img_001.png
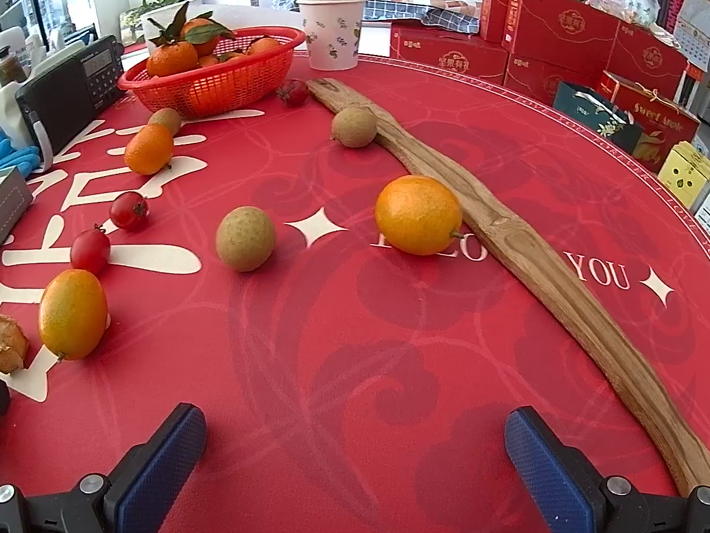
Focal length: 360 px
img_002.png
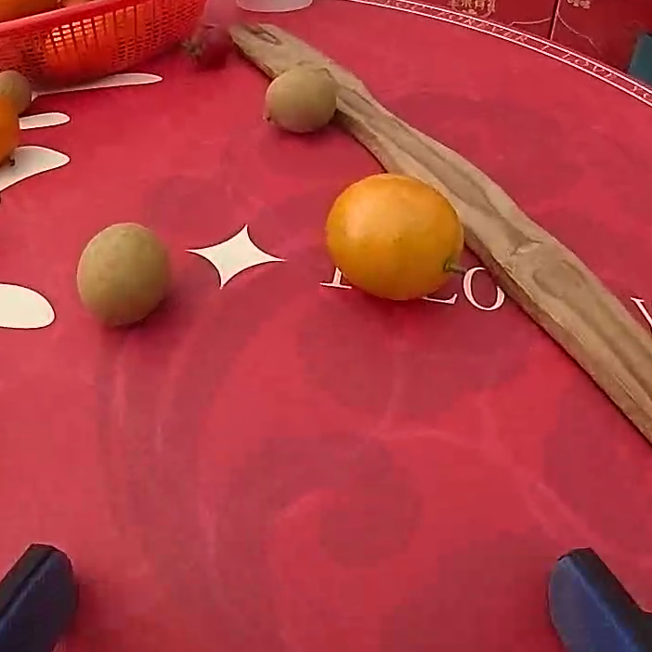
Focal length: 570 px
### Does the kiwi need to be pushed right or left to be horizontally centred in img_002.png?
right

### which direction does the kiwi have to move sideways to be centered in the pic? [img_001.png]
right

